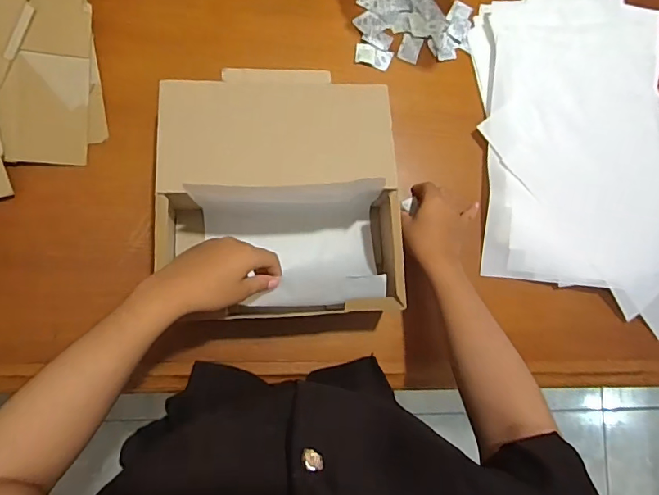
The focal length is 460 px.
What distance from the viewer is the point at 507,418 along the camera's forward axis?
1.363 ft

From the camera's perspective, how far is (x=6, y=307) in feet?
1.813

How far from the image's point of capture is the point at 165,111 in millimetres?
507

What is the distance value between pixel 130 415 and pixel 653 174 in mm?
764

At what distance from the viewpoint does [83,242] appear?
57.2cm

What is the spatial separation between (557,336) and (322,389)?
0.465 meters

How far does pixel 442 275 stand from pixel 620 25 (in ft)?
1.648

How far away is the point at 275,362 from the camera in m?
0.592

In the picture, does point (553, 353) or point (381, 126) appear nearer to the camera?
point (381, 126)

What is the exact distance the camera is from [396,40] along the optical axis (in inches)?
25.40

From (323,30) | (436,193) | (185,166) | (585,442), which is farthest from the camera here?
(585,442)

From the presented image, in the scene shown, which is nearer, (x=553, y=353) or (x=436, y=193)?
(x=436, y=193)

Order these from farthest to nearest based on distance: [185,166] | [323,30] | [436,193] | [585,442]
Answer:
[585,442]
[323,30]
[436,193]
[185,166]

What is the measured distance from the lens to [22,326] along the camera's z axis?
0.552m

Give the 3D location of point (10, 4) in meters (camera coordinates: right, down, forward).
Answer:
(-0.375, -0.285, 0.538)

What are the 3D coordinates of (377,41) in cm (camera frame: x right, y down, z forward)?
(6.8, -28.9, 64.2)

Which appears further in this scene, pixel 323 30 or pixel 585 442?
pixel 585 442

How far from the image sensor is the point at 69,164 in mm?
572

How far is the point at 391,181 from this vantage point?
0.519 metres

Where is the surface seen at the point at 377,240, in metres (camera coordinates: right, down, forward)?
(0.064, -0.009, 0.604)

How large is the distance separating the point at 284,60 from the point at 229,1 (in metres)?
0.110

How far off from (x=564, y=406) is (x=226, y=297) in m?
1.297

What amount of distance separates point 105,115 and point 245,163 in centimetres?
22.2
